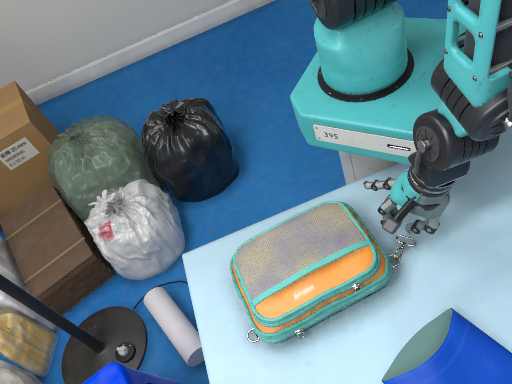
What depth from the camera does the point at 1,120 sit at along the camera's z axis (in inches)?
80.34

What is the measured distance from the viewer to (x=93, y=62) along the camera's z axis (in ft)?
8.91

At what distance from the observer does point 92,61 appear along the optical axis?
107.08 inches

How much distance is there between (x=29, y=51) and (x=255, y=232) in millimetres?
2242

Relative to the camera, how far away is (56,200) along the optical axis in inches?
78.81

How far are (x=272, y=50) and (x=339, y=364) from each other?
201.7 cm

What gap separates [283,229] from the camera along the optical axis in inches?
31.23

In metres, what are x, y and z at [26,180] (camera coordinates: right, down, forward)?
(-1.018, -0.051, 2.129)

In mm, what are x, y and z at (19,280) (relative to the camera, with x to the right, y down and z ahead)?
(-884, 331, 1794)

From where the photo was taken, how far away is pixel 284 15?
2.63 meters

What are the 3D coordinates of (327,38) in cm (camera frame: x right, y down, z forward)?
(11.1, -23.8, 74.6)

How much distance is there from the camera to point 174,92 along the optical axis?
249.1 cm

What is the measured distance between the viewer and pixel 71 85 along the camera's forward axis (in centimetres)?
277.4

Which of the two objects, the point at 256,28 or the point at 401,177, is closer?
the point at 401,177

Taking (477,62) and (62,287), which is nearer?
(477,62)

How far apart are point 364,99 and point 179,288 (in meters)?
1.19

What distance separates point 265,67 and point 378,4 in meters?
1.75

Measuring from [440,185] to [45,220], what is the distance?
1.73m

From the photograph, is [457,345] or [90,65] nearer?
[457,345]

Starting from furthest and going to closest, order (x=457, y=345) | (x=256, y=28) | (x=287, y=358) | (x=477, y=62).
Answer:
(x=256, y=28), (x=287, y=358), (x=457, y=345), (x=477, y=62)

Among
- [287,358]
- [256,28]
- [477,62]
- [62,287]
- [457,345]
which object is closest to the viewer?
[477,62]

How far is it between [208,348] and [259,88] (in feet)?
5.62

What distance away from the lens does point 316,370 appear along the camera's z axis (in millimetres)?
709
